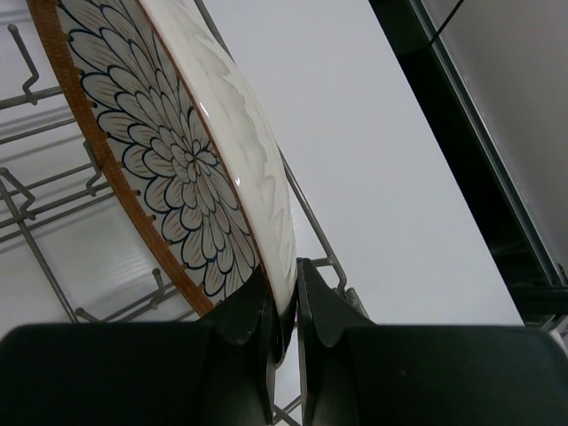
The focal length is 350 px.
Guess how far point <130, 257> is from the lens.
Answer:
0.304 metres.
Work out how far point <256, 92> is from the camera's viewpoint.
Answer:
0.389 metres.
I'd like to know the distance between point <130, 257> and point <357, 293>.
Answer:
0.235 metres.
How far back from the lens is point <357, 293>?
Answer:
0.387 metres.
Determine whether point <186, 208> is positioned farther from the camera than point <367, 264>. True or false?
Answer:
False.
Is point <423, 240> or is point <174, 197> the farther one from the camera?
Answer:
Point <423, 240>.
